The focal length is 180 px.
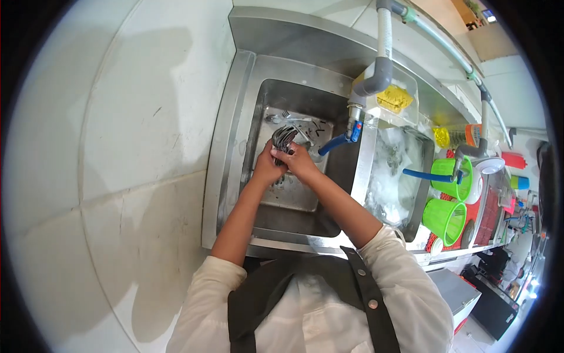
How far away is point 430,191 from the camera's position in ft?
1.687

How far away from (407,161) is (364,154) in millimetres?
255

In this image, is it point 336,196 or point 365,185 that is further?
point 365,185

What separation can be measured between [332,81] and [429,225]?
61.8 centimetres

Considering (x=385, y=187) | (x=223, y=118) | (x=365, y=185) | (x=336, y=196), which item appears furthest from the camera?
(x=385, y=187)

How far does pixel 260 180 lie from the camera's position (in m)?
0.394

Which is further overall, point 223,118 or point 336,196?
point 223,118

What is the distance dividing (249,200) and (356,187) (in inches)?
11.85

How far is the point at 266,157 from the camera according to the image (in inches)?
16.24

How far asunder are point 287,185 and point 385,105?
0.491 m

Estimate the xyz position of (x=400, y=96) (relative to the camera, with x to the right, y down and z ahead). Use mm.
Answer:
(287, -224, 310)

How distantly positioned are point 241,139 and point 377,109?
0.393m

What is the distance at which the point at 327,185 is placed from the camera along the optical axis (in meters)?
0.352

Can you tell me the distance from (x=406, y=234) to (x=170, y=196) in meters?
0.784

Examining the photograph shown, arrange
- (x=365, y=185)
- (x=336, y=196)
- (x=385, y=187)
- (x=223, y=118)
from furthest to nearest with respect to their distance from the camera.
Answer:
(x=385, y=187) > (x=365, y=185) > (x=223, y=118) > (x=336, y=196)

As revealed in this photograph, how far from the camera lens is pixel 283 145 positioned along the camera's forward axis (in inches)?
15.81

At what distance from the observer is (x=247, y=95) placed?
41.5 cm

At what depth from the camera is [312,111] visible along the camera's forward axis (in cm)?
69.0

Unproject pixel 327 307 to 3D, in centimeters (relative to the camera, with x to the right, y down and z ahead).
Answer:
(5.6, 13.6, 17.4)

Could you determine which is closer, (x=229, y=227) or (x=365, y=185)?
(x=229, y=227)

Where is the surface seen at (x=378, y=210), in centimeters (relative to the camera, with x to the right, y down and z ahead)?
(36.3, 7.1, 58.4)

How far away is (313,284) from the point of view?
224 millimetres

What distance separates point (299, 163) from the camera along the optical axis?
1.215 feet
